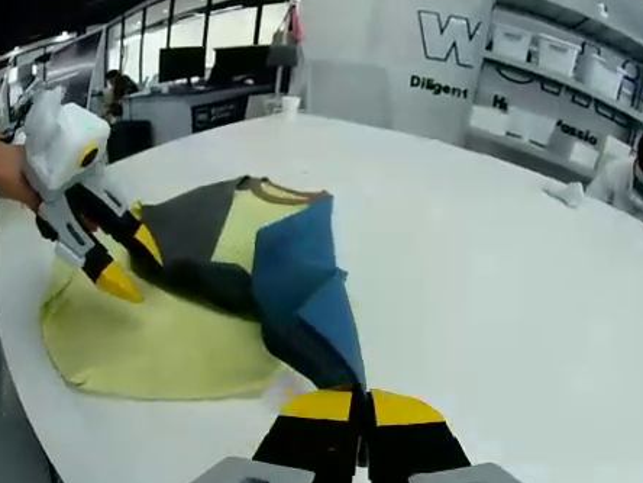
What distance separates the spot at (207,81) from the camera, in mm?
That's 2389mm.
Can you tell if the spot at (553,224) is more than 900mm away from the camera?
Nope.
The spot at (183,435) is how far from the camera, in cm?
About 17.0cm.
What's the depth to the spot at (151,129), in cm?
Around 223.0cm.
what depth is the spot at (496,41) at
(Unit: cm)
144.9cm.
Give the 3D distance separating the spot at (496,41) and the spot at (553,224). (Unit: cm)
171.2cm
